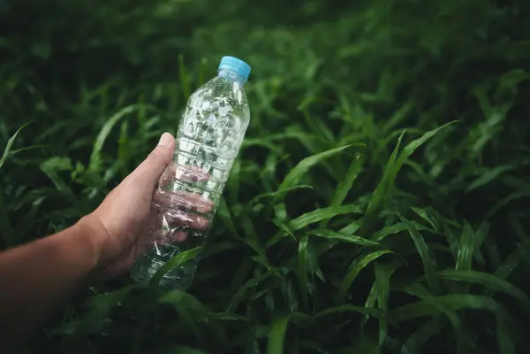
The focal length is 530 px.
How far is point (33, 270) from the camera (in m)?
0.380
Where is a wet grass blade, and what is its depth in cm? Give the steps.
Location: (393, 173)
Opposite edges: (363, 227), (452, 121)
Span in pixels = √((452 - 363)² + (227 - 121)²) = 138 px
True span ≈ 13.1 cm
Depth = focal length · true span / span in pixels = 530 · 13.1 / 138 = 50.3 cm
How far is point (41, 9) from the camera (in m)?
0.748
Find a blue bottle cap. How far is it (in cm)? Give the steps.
Location: (235, 66)
Opposite edges: (221, 60), (249, 73)
Span in pixels = √((249 - 221)² + (73 - 60)²) = 31 px
True span ≈ 2.9 cm
Depth = focal length · true span / span in pixels = 530 · 2.9 / 31 = 49.6 cm
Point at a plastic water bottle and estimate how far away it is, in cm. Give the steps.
Location: (196, 173)
Opposite edges: (161, 285), (237, 58)
Span in pixels = √((237 - 161)² + (285 - 58)²) = 239 px
True span ≈ 25.4 cm
Depth = focal length · true span / span in pixels = 530 · 25.4 / 239 = 56.3 cm
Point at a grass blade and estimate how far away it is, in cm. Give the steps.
Location: (308, 165)
Opposite edges: (278, 188), (362, 144)
Span in pixels = √((362 - 278)² + (188 - 144)²) = 95 px
True span ≈ 9.5 cm
Depth = focal length · true span / span in pixels = 530 · 9.5 / 95 = 53.0 cm
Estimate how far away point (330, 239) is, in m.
0.492
